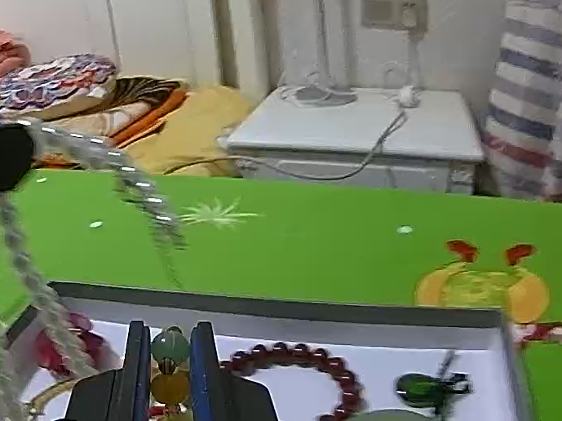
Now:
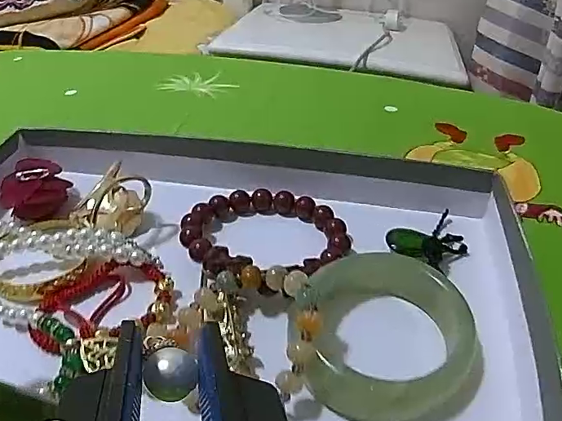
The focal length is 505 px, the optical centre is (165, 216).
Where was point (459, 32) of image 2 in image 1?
[472, 100]
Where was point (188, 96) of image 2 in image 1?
[209, 228]
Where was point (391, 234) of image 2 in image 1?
[401, 380]
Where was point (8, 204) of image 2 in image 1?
[44, 360]
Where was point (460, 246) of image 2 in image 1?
[464, 386]
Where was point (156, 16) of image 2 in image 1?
[174, 109]
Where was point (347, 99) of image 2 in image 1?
[362, 223]
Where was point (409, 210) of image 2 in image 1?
[419, 349]
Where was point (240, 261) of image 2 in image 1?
out of view
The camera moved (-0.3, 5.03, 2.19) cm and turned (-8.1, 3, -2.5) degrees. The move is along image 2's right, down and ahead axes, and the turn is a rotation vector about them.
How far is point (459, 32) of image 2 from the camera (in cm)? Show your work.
Match in image 1: (472, 100)
Lens distortion: too large to triangulate
Depth by eye ≈ 108.2 cm
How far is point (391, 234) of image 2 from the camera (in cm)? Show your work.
Match in image 1: (401, 380)
Lens distortion: too large to triangulate
Depth by eye ≈ 23.4 cm
